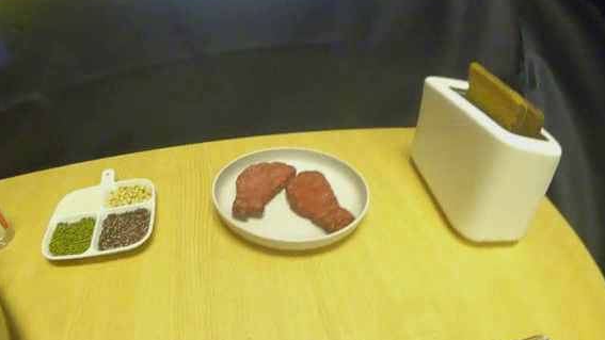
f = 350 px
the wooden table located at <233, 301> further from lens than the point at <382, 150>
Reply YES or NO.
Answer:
NO
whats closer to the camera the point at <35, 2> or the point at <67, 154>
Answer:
the point at <35, 2>
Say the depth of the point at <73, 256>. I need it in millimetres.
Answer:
329 mm
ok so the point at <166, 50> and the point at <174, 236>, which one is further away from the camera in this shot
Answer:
the point at <166, 50>
